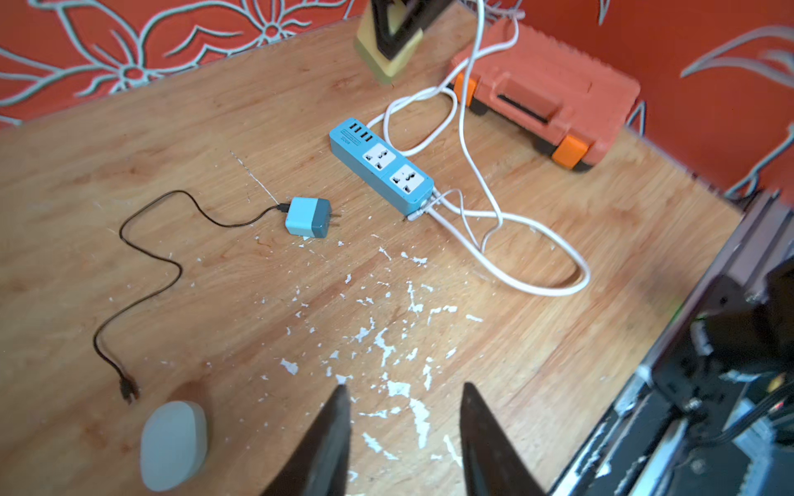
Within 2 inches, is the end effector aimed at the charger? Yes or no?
No
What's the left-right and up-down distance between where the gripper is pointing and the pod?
7.4 inches to the left and 6.1 inches down
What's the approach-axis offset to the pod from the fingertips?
2.8 inches
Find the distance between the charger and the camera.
12.9 inches
